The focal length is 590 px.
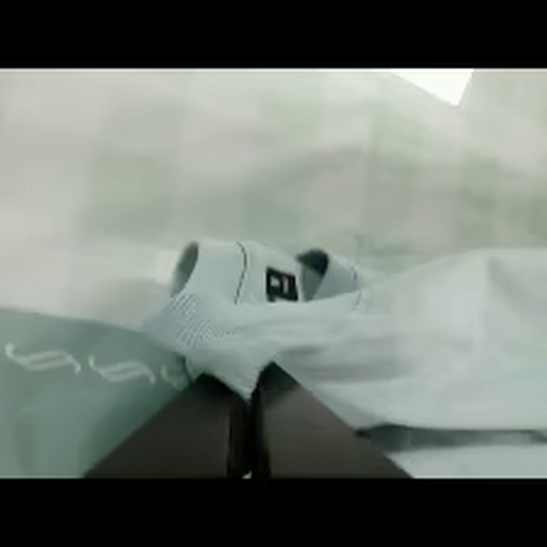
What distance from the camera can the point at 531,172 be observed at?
1.378 feet

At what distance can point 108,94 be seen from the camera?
26.6cm

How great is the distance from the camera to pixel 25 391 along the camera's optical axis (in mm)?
243

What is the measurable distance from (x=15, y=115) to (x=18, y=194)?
0.033 metres

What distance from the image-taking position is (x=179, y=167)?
282 mm

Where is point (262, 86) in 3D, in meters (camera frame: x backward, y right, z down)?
(-0.308, 0.004, -0.103)

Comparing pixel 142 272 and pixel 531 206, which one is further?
pixel 531 206

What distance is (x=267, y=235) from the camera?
30.6 cm

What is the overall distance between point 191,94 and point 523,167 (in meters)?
0.257

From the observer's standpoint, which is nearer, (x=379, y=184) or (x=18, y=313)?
(x=18, y=313)

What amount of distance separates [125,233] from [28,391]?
80 millimetres

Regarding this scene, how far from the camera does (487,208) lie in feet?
1.296

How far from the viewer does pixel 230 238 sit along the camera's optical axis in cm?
29.5

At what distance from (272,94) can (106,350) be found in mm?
159

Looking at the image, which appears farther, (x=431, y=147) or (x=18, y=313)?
(x=431, y=147)

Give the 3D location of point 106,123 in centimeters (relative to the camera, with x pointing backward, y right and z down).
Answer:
(-26.5, -6.7, -7.2)

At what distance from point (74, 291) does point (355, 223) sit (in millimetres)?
163

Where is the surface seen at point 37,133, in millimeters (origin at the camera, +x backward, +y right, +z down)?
(-249, -92, -64)

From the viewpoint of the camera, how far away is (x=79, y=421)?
254 mm

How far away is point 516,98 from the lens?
1.360ft

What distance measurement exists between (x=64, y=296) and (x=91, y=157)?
0.063 meters
